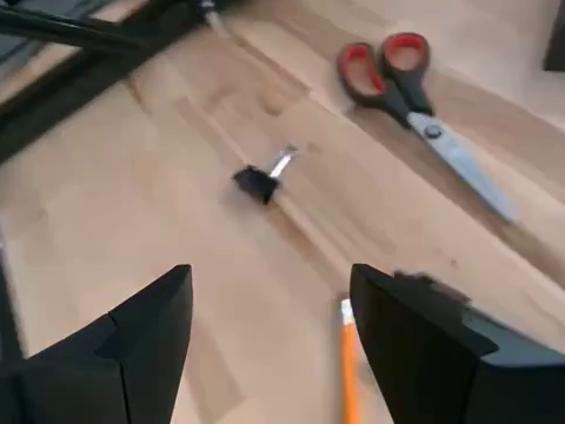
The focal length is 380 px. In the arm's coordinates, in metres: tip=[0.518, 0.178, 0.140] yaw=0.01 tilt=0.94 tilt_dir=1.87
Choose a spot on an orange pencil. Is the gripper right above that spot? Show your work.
Orange pencil: at (350, 395)
Spot straight below the gripper: (348, 356)
Gap right in the picture ≈ -0.001 m
Gap up in the picture ≈ -0.021 m
Picture right, in the arm's axes = (cos(yaw), sin(yaw)) = (cos(0.01), sin(0.01)) = (1.000, 0.010)
Picture up, in the arm's axes = (-sin(yaw), cos(yaw)) = (-0.010, 1.000)
Move = gap right × picture right + gap up × picture up = -0.001 × (1.000, 0.010) + (-0.021) × (-0.010, 1.000) = (-0.001, -0.021) m
Goal = tip + move = (0.518, 0.178) + (-0.001, -0.021) = (0.517, 0.157) m
Distance to move = √((-0.001)² + (-0.021)²) = 0.021 m
Lined up (within 0.02 m)? 0.021 ≥ 0.02, so no
